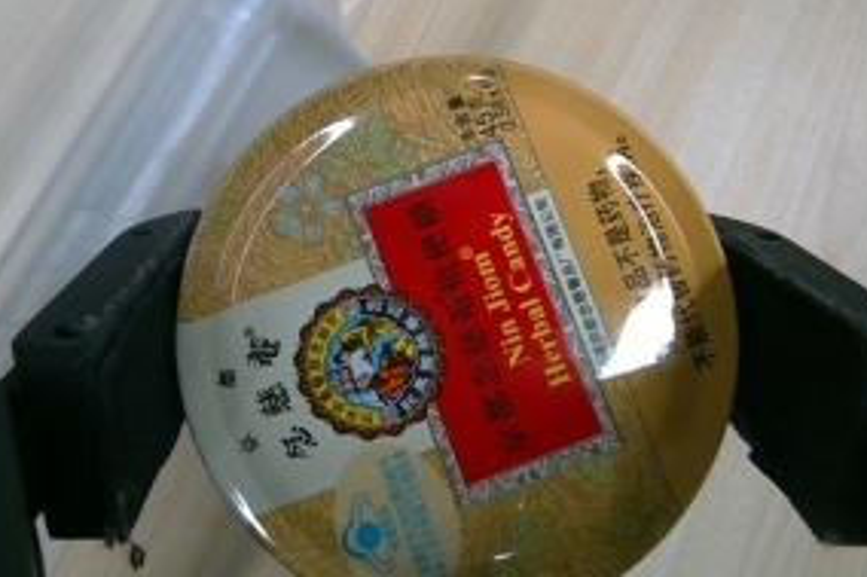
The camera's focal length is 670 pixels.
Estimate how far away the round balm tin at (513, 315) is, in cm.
8.1
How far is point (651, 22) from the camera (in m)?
0.212
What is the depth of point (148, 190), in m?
0.200
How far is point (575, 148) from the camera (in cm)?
8.0
